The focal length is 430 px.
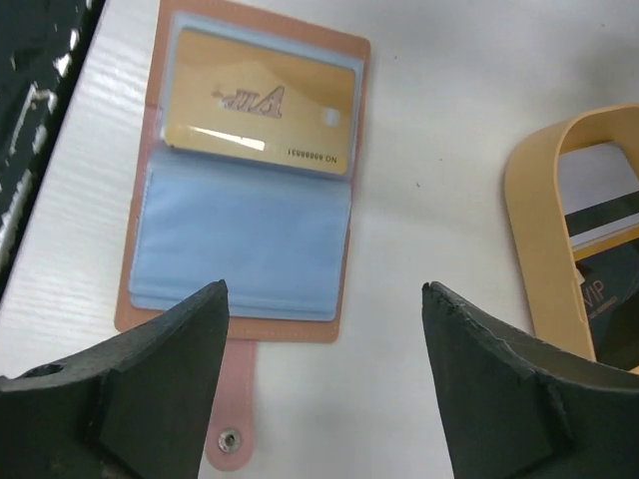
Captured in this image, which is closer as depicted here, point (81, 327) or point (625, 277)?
point (81, 327)

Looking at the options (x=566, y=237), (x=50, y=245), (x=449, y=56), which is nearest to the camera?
(x=50, y=245)

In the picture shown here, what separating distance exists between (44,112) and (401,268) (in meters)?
0.18

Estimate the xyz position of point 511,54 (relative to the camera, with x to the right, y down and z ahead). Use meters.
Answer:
(0.119, -0.114, 0.262)

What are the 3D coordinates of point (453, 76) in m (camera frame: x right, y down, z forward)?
(0.078, -0.095, 0.249)

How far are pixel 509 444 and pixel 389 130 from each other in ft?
0.61

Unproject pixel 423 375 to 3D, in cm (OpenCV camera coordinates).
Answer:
(5.8, 7.5, 23.6)

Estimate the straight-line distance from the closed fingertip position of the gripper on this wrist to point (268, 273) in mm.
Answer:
59

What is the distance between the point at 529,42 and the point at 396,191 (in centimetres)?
13.7

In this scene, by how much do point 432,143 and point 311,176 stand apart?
7.9 cm

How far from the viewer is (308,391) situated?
8.49 inches

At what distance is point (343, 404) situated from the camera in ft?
0.73

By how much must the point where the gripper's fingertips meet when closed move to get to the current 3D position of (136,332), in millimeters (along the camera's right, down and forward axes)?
(-43, 4, -52)

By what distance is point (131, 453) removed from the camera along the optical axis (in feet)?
0.25

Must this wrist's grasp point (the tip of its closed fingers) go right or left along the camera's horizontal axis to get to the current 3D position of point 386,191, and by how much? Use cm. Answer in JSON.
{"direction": "right", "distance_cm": 3.5}

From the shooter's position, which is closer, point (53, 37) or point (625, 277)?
point (53, 37)

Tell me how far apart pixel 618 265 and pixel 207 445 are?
24.5 centimetres

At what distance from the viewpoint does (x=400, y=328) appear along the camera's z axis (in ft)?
0.76

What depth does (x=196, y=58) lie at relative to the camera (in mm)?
198

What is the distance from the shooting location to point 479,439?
89 mm

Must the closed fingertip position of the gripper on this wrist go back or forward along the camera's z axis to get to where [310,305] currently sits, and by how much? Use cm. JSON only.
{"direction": "forward", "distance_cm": 6.0}

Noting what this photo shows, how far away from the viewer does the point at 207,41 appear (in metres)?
0.20

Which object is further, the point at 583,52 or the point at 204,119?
the point at 583,52

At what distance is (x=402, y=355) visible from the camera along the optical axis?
23.2 cm

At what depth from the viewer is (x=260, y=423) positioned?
0.21 meters

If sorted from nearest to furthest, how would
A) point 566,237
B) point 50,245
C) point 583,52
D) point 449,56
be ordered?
point 50,245
point 566,237
point 449,56
point 583,52

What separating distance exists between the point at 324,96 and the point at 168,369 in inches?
6.37
